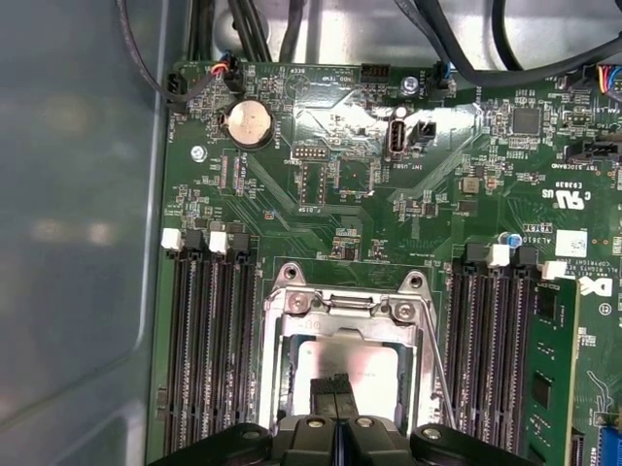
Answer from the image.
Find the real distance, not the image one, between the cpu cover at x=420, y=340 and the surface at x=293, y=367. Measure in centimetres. approx. 5.6 cm
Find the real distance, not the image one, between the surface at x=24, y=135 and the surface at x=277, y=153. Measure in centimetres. approx. 9.7 cm
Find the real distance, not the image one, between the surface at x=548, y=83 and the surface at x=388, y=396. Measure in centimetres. approx. 15.4 cm
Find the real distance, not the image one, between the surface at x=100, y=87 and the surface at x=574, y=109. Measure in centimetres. approx. 19.3 cm
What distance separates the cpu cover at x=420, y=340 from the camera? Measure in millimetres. approx. 167 mm
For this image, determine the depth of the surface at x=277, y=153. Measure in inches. approx. 7.0 in
